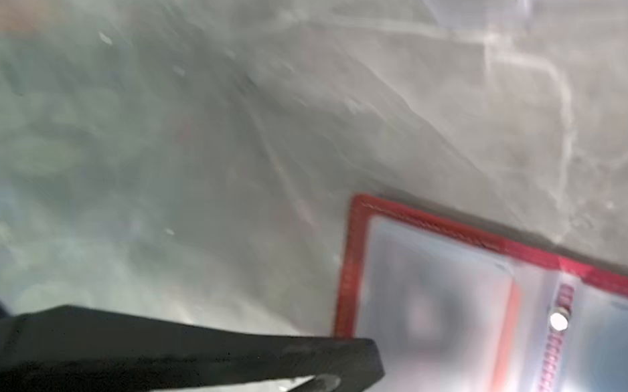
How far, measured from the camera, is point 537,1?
0.12m

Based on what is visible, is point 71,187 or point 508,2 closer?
point 508,2

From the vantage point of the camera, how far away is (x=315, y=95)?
18.3 centimetres

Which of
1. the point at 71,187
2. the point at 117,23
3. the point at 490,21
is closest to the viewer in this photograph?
the point at 490,21

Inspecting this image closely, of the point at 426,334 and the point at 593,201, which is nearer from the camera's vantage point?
the point at 593,201

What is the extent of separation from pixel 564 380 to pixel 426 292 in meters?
0.05

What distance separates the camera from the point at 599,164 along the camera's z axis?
10.3 centimetres

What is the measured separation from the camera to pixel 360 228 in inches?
6.59

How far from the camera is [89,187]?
1.079ft

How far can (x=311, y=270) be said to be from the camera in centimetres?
18.8

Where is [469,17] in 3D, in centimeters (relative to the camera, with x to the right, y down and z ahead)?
(4.6, -5.0, 13.2)

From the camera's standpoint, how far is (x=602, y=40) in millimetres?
103

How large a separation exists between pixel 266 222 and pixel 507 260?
0.11m

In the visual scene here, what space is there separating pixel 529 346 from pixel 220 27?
0.586 feet

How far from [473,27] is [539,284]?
0.242 feet

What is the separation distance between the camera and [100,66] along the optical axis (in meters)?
0.31

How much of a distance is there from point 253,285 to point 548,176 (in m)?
0.14

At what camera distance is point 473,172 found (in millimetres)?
132

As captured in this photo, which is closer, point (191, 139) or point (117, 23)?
point (191, 139)

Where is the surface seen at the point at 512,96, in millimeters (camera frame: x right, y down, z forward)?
(56, -27, 122)

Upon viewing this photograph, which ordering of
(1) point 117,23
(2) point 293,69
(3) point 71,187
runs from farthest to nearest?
(3) point 71,187
(1) point 117,23
(2) point 293,69

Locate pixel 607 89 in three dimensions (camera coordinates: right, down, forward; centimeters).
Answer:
(7.3, -2.7, 10.2)
